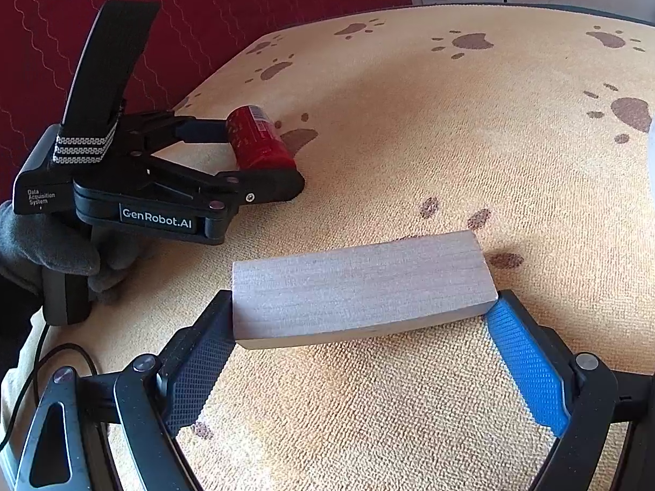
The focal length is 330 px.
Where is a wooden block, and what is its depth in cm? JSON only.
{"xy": [420, 281], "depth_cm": 10.8}
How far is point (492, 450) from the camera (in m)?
0.08
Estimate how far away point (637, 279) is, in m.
0.10
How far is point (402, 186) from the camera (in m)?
0.17
